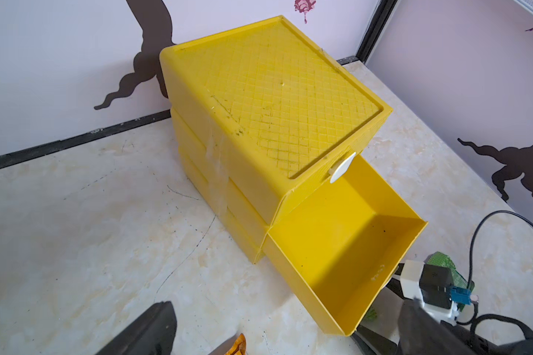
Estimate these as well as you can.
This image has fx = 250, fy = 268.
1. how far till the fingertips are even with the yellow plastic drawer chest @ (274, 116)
18.8 centimeters from the fingertips.
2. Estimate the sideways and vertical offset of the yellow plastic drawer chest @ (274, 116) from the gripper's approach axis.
It's 0.6 centimeters left and 2.6 centimeters up in the gripper's frame.
